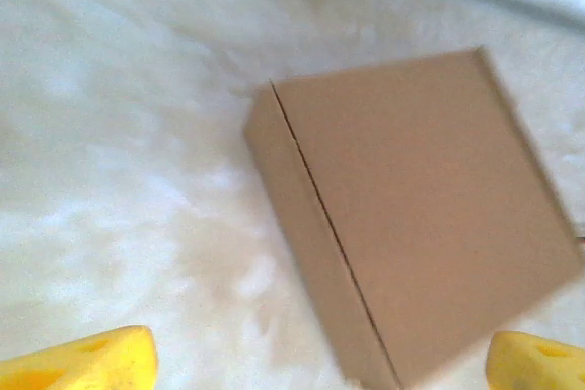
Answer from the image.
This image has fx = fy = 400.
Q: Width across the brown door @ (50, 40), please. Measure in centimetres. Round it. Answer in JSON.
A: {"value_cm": null}
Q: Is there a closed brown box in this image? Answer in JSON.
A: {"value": true}
